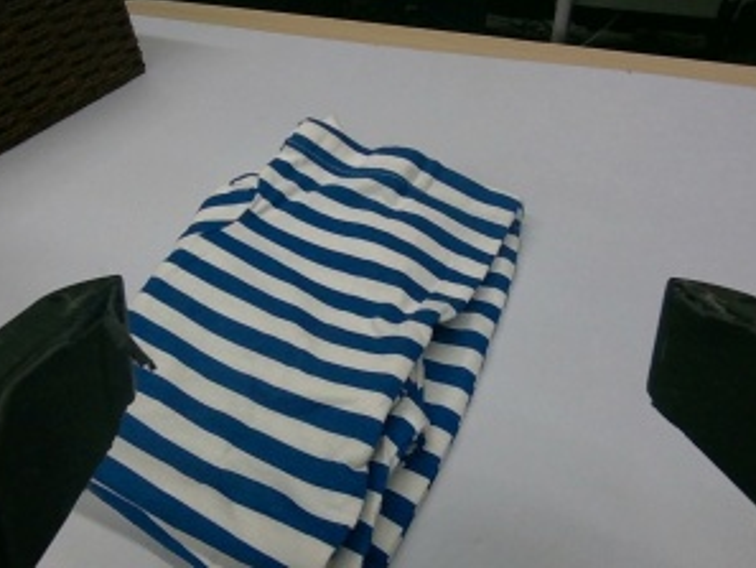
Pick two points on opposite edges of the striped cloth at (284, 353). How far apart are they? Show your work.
True size ≈ 14.5 cm
Opposite edges: (137, 298), (462, 420)
Apparent size = sqrt((462 - 137)^2 + (420 - 298)^2) = 347 px
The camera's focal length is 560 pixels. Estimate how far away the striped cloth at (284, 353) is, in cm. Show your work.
Depth = focal length * true size / apparent size = 560 * 14.5 / 347 = 23.4 cm
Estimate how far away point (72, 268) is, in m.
0.293
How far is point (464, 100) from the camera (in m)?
0.393
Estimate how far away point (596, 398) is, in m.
0.212
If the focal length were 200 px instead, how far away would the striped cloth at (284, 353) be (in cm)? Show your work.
Depth = focal length * true size / apparent size = 200 * 14.5 / 347 = 8.4 cm
